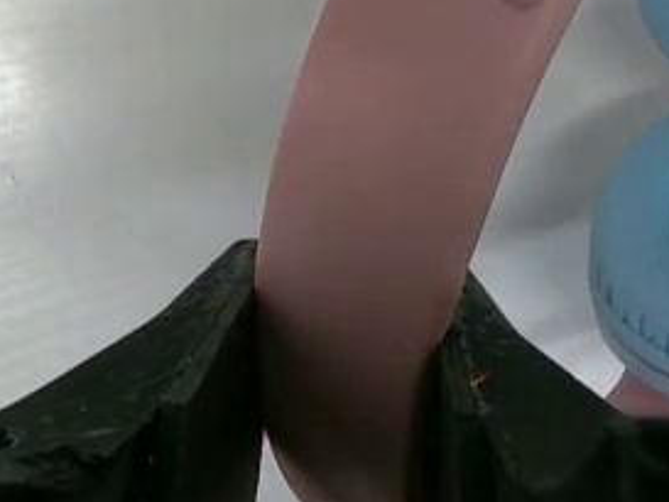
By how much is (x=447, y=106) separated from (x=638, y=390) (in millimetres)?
151

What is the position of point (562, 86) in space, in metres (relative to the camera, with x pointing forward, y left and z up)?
(0.300, -0.073, 0.052)

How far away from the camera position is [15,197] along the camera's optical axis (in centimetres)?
26.6

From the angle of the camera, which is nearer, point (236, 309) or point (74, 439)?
point (74, 439)

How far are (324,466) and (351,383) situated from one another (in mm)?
15

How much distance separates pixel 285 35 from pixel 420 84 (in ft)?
0.576

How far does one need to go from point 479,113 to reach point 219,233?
18.4 cm

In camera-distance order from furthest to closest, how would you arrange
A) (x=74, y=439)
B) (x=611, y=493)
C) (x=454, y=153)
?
(x=454, y=153)
(x=74, y=439)
(x=611, y=493)

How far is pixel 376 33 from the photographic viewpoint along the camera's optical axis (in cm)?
11.0

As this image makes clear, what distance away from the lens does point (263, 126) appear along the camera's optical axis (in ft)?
0.915

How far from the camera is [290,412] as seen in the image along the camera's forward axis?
0.130 m

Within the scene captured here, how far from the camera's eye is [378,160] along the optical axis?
111 mm

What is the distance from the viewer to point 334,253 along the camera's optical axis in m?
0.117

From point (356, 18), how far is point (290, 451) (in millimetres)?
59

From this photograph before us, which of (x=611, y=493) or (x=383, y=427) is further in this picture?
(x=383, y=427)

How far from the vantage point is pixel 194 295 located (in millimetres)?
126

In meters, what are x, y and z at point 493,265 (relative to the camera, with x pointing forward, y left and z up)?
(0.305, -0.051, -0.004)

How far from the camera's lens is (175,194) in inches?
10.88

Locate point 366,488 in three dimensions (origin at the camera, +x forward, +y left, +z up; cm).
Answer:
(12.6, -0.4, -3.0)

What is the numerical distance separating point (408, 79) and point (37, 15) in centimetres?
18.0

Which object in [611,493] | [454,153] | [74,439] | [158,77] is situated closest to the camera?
[611,493]

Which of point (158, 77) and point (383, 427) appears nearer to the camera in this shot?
point (383, 427)

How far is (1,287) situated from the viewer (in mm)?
269
